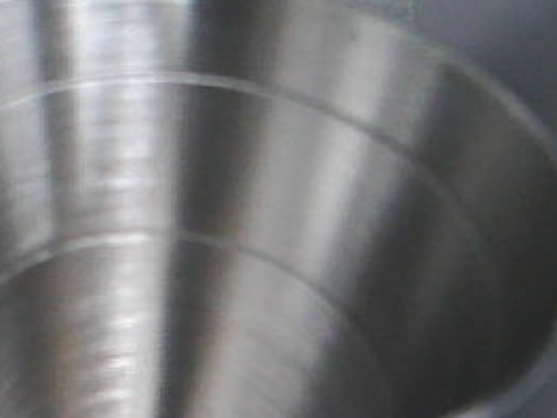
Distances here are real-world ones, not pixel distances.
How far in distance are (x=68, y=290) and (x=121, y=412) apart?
19 millimetres

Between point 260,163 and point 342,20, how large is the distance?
2.0 cm

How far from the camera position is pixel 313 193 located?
12.1cm

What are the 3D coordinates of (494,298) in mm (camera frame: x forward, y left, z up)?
(105, -21, -9)

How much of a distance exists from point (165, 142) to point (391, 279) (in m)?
0.030

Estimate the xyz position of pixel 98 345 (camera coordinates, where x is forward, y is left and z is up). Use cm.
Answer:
(12.9, 2.3, -1.7)

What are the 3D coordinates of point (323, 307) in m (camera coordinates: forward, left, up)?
(0.126, -0.005, -0.012)

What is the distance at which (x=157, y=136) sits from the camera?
11.9 cm

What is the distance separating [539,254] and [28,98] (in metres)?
0.054

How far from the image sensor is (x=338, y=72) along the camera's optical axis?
0.376ft

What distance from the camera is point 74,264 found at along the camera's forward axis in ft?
0.406

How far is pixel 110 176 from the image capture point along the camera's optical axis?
0.120 m

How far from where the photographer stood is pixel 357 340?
125 millimetres

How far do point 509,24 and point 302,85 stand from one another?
797 millimetres

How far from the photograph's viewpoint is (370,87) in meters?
0.114

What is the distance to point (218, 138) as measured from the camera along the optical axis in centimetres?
12.1

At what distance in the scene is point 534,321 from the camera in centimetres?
9.5
